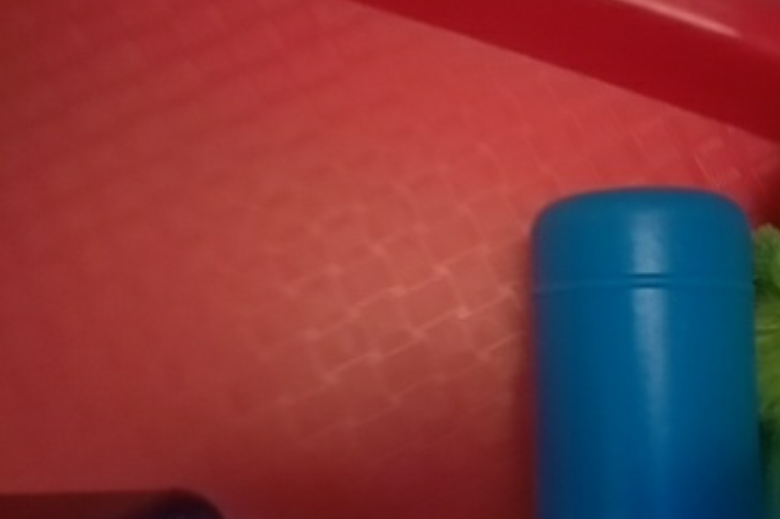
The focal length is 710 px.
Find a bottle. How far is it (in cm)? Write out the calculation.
Position in the image: (648, 447)
Edge pixels: (539, 488), (759, 484)
Size in the image = √((759 − 539)² + (488 − 484)²) = 220 px
True size ≈ 3.3 cm
Distance from the camera = focal length × true size / size in the image = 710 × 3.3 / 220 = 10.7 cm
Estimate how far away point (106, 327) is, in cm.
12.3
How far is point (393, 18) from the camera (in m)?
0.132
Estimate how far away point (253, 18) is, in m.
0.131
